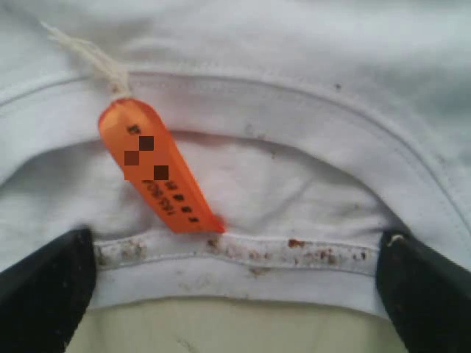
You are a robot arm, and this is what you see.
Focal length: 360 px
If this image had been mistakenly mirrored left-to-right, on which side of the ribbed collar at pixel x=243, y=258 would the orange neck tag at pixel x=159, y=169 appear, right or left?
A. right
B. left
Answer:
A. right
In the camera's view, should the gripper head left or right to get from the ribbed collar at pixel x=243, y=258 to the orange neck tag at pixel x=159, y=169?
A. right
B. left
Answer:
B. left
